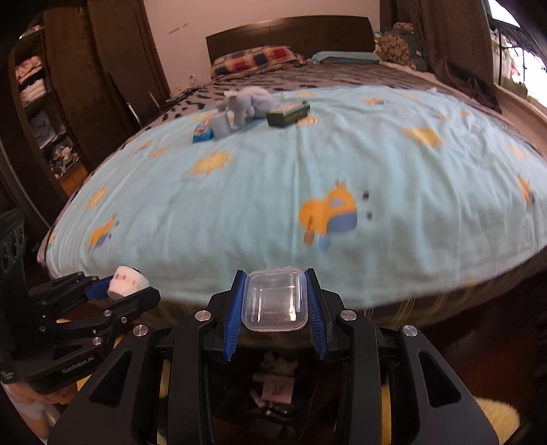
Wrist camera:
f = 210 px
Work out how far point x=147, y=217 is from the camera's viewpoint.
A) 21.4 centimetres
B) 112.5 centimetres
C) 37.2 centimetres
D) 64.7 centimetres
A
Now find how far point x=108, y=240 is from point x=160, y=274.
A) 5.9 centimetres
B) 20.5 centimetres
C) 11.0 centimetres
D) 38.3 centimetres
C
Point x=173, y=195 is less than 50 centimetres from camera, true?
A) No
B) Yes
B
